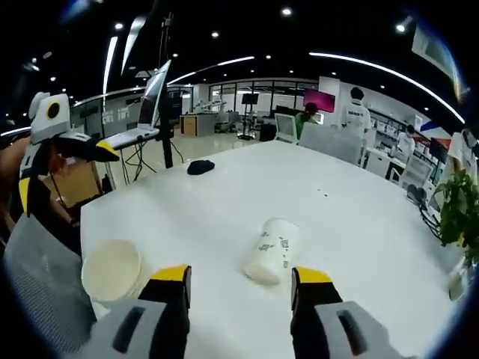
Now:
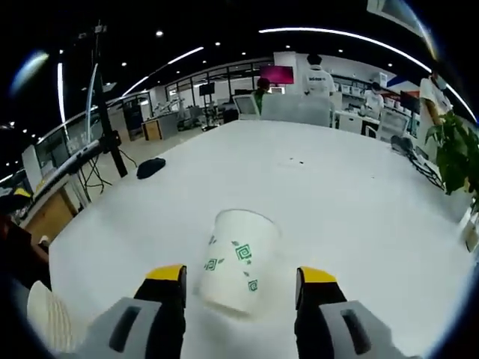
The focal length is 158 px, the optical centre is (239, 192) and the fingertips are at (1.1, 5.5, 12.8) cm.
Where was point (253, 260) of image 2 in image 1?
[288, 250]
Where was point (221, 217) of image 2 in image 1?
[272, 222]
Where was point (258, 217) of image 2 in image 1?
[295, 226]
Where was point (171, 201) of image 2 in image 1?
[221, 201]
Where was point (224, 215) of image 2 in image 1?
[274, 221]
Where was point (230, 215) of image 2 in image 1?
[278, 222]
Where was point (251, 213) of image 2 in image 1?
[291, 223]
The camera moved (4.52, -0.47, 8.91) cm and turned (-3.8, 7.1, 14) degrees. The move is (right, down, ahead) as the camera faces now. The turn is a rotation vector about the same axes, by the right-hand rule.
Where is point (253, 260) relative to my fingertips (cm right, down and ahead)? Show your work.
Match in image 1: (288, 250)
Lens distortion: small
With the camera's turn undone = (288, 250) rotated by (3.8, -7.1, -14) degrees = (277, 226)
Shift in y = 226 - 260 = -34 px
Pixels from centre = 226 - 192 = 34 px
Depth = (focal length * move down - pixels from centre * move ahead) / shift = (158 * (-0.47) - 34 * 8.91) / (-34) = (-74.26 - 302.94) / (-34) = -377.2 / (-34) = 11.1 cm
Right of the camera ~ 1.0 cm
Down from the camera ~ 5.2 cm
Offset = (right, down, depth) - fingertips = (1.0, 5.2, 11.1) - (1.1, 5.5, 12.8) = (-0.1, -0.3, -1.7) cm
Between the fingers? yes
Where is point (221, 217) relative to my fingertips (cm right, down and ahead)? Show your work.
Match in image 1: (272, 222)
Lens distortion: small
With the camera's turn undone = (272, 222) rotated by (3.8, -7.1, -14) degrees = (257, 205)
Shift in x = 257 - 221 = 36 px
Pixels from centre = 257 - 239 = 18 px
Depth = (focal length * move right - pixels from centre * move ahead) / shift = (158 * 4.52 - 18 * 8.91) / 36 = (714.16 - 160.38) / 36 = 553.78 / 36 = 15.4 cm
Right of the camera ~ -1.9 cm
Down from the camera ~ 2.5 cm
Offset = (right, down, depth) - fingertips = (-1.9, 2.5, 15.4) - (1.1, 5.5, 12.8) = (-3.0, -3.0, 2.6) cm
Between the fingers? no
